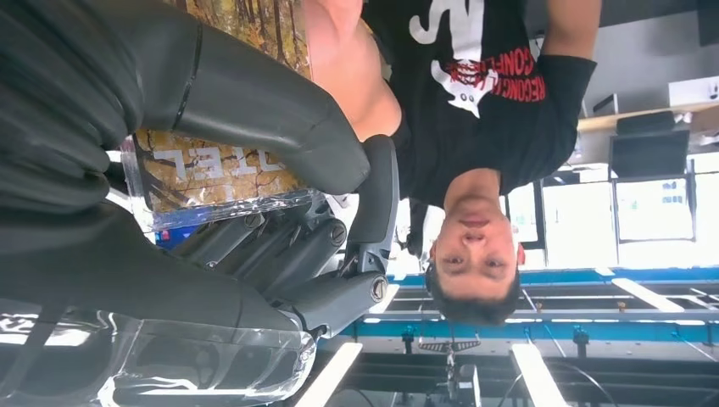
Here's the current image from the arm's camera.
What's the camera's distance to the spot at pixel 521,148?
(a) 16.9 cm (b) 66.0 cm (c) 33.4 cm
(b) 66.0 cm
